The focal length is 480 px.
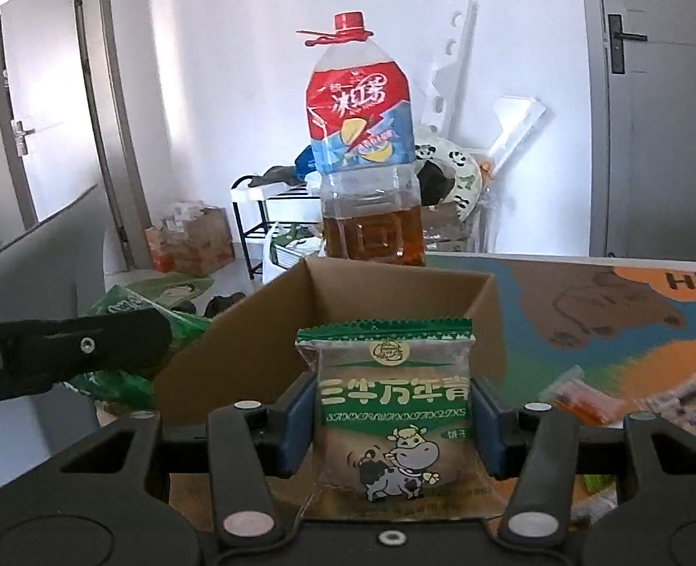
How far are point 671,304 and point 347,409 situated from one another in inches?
16.85

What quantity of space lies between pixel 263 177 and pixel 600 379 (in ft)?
6.917

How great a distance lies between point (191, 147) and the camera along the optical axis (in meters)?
2.612

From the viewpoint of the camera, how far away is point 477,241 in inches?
74.88

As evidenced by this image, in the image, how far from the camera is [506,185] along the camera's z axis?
1.919 metres

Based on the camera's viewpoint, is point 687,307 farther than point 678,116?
No

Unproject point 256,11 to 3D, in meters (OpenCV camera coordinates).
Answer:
(-0.473, -1.308, 2.068)

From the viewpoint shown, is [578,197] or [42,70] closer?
[578,197]

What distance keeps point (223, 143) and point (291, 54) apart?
2.142ft

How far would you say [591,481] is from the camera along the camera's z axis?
0.239 m

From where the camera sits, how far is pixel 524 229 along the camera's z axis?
1.968 m

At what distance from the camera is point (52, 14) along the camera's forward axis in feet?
7.283

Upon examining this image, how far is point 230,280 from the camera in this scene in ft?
8.210

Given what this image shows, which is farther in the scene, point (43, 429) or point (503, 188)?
point (503, 188)

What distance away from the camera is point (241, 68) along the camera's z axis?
224.6cm

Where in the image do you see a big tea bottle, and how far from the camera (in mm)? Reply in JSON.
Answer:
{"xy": [363, 153], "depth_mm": 475}

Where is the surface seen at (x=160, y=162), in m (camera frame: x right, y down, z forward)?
(-1.145, -0.715, 2.715)

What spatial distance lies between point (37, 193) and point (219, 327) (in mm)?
3275
